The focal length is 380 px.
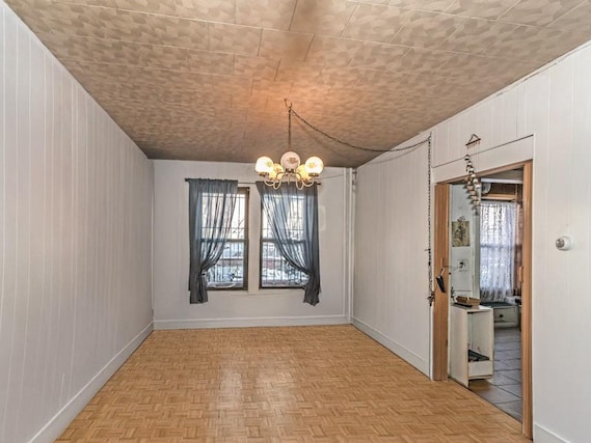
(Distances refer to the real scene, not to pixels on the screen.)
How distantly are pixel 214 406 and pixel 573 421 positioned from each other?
8.20 feet

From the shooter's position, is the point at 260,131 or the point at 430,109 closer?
the point at 430,109

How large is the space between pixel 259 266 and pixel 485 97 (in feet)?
13.0

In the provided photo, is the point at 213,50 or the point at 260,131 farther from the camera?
the point at 260,131

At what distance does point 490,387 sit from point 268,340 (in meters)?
2.66

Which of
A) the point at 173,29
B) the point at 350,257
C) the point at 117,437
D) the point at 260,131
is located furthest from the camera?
the point at 350,257

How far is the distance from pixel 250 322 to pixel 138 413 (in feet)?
9.87

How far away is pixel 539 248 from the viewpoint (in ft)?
8.74

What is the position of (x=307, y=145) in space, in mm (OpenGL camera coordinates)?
(155, 948, -4815)

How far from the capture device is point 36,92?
2268mm

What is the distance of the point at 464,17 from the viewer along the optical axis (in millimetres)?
2013

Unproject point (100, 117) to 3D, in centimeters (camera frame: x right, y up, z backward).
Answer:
(-174, 92, -340)

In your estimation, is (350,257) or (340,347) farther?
(350,257)

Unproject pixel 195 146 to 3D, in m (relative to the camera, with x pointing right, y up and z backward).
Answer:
(-1.29, 0.96, -4.93)

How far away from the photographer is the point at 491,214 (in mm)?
6468

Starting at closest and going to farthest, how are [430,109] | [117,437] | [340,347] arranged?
[117,437]
[430,109]
[340,347]

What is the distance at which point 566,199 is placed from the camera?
246cm

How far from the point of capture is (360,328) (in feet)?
19.0

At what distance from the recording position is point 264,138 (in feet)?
14.6

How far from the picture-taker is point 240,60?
250 cm

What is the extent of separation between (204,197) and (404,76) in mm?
3819

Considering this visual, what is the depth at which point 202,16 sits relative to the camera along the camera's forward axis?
201cm

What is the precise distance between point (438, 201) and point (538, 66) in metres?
1.60
